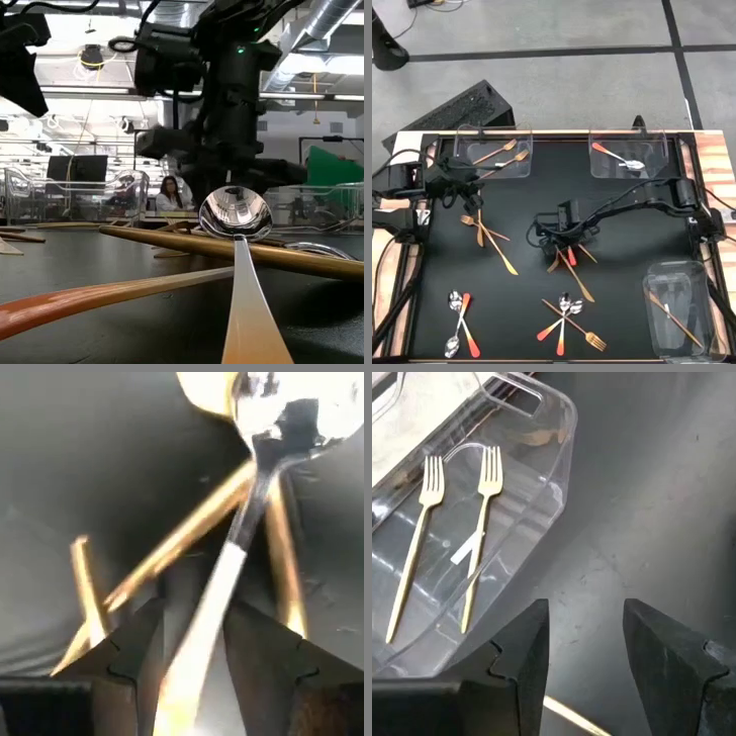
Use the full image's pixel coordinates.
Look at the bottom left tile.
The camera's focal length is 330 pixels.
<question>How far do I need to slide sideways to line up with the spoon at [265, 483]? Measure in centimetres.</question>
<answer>1.7 cm to the right.</answer>
